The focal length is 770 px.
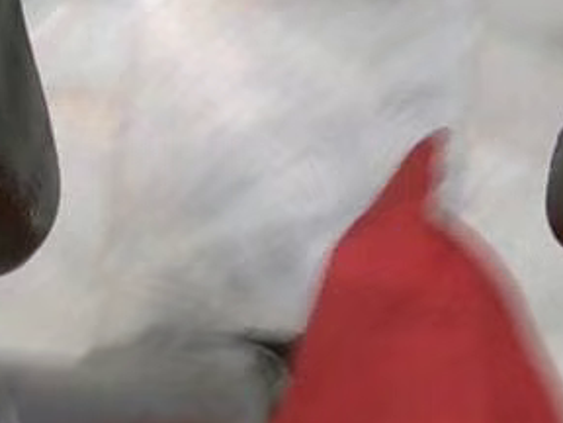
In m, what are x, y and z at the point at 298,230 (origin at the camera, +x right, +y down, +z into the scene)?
(0.014, 0.017, 0.675)

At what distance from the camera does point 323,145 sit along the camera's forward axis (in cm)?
68.6

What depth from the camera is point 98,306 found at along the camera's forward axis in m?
0.671

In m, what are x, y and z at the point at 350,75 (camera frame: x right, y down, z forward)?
(0.061, -0.121, 0.696)

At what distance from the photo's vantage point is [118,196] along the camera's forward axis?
0.685 meters

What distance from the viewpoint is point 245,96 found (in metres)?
0.696

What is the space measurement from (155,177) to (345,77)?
0.627 feet

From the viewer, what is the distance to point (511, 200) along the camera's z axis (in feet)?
2.215

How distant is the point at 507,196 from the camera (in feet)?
2.216

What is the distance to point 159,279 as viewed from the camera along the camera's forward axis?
0.673m

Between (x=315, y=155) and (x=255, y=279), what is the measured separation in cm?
12.1

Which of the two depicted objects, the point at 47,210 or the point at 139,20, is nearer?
the point at 47,210

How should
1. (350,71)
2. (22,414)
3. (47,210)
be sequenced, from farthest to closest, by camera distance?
(350,71)
(22,414)
(47,210)

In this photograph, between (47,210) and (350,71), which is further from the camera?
(350,71)

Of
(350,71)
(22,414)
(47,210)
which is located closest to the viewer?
(47,210)

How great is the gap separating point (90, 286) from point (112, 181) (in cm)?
9.6

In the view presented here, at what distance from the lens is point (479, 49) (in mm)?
698

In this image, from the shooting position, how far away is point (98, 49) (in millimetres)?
708

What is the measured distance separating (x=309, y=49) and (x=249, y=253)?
192mm

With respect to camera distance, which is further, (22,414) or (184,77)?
(184,77)

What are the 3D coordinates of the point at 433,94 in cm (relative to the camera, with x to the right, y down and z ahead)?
(13.3, -10.2, 69.2)

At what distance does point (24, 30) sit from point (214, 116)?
2.019 ft

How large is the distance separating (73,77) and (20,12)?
2.142 ft
